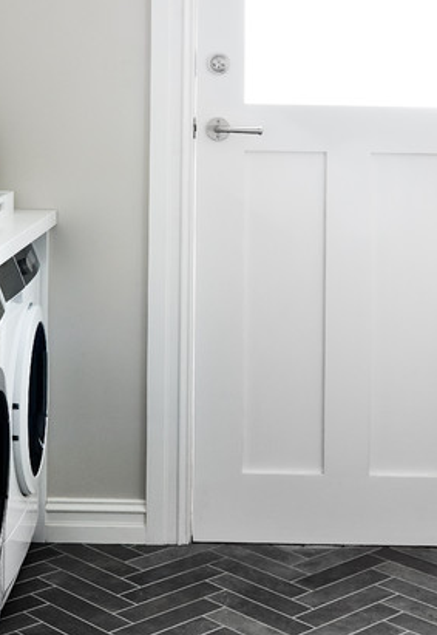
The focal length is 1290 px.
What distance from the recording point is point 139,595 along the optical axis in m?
3.32

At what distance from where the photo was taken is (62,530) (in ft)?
12.1

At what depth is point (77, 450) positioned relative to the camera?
370 centimetres

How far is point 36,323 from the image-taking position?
10.9 feet

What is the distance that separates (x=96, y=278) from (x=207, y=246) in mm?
325

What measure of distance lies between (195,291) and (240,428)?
0.41m

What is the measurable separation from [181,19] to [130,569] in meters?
1.49

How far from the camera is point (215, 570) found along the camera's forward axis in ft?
11.5

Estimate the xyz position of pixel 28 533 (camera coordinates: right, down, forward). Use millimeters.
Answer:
(-486, 550, 3353)

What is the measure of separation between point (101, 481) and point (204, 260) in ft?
2.28

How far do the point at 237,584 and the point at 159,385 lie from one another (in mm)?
590

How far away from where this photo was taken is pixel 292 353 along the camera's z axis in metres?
3.65

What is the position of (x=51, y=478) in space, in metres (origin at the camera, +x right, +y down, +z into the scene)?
(-0.47, 0.45, 3.71)

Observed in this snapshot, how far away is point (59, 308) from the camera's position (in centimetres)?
364

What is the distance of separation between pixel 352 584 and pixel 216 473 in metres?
0.51

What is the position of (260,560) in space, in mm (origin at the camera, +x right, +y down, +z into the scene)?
(113, 657, 3584)

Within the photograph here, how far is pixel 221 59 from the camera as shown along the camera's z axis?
3.52 metres

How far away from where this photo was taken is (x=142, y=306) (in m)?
3.64
